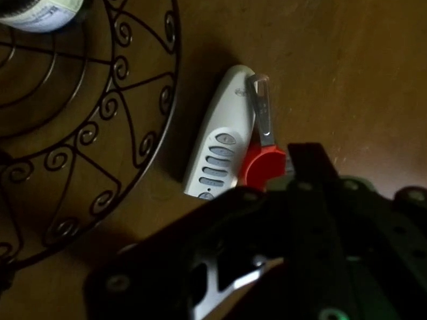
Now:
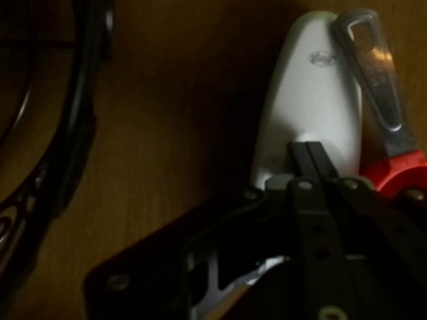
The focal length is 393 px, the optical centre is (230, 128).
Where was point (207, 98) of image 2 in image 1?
[178, 100]
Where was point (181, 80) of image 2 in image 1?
[165, 88]
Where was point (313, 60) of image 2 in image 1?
[236, 92]
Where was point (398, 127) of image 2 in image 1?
[268, 133]
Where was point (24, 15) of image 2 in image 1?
[80, 41]
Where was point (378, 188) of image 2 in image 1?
[255, 158]
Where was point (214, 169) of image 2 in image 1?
[176, 137]
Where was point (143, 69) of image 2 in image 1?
[145, 80]
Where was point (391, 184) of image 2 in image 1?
[258, 159]
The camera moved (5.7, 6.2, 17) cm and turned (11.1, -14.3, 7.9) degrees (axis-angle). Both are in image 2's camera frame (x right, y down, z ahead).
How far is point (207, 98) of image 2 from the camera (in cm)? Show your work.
Same point in image 1: (178, 100)
Lens distortion: small
Corrected for the turn = (178, 100) rotated by (-11.1, 14.3, -7.9) degrees = (279, 177)
Shift in y = 177 - 98 = 79 px
Pixels from centre = 177 - 128 = 49 px
Depth = (focal length × move down - pixels from centre × move ahead) / shift = (393 × 6.2 - 49 × 17) / 79 = (2436.6 - 833) / 79 = 1603.6 / 79 = 20.3 cm
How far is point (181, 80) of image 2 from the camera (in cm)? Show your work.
Same point in image 1: (165, 88)
Lens distortion: small
Corrected for the turn = (165, 88) rotated by (-11.1, 14.3, -7.9) degrees = (264, 167)
Shift in y = 167 - 80 = 87 px
Pixels from centre = 167 - 128 = 39 px
Depth = (focal length × move down - pixels from centre × move ahead) / shift = (393 × 6.2 - 39 × 17) / 87 = (2436.6 - 663) / 87 = 1773.6 / 87 = 20.4 cm
